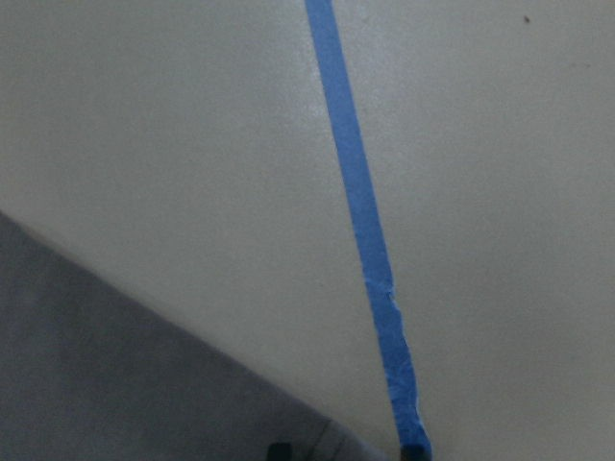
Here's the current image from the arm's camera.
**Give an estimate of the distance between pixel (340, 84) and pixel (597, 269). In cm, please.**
Approx. 11.6cm.

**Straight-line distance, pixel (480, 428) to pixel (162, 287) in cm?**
Approx. 12.4cm.

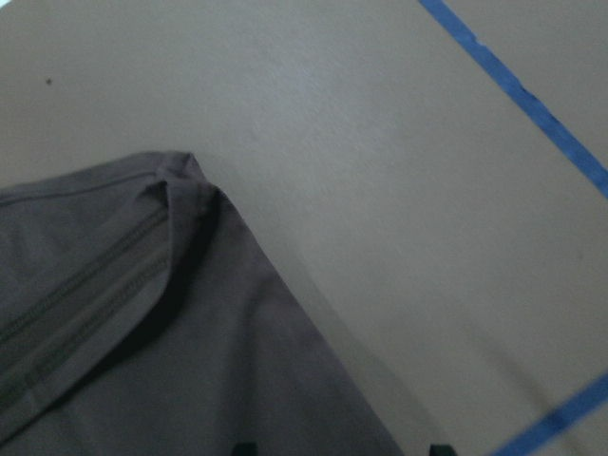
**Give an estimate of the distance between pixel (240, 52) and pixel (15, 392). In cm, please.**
Approx. 22.9cm.

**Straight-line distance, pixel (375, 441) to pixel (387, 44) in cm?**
Approx. 21.1cm.

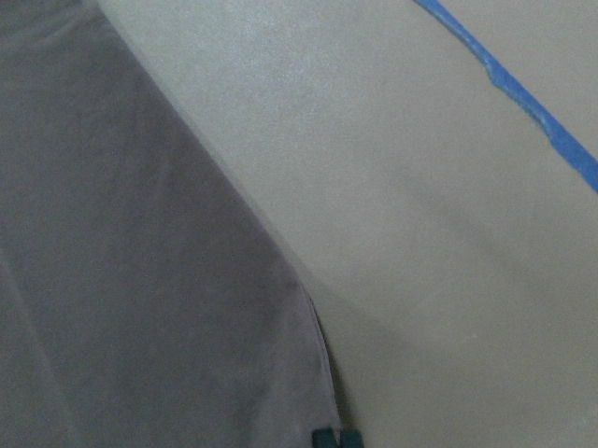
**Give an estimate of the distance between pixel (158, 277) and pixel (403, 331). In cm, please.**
Approx. 12.3cm.

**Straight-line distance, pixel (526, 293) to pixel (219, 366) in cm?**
Approx. 14.5cm.

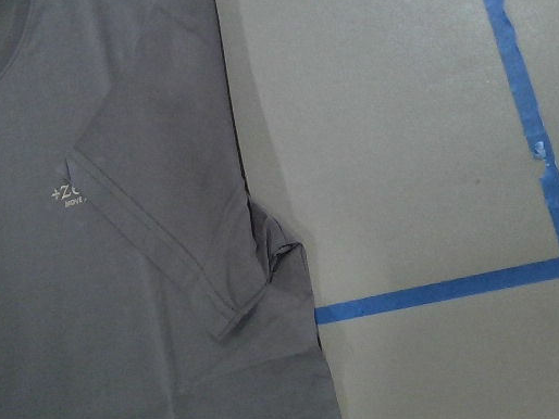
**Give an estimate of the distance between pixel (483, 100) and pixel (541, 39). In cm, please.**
Approx. 4.2cm.

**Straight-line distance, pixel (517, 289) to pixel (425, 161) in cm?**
Approx. 8.1cm.

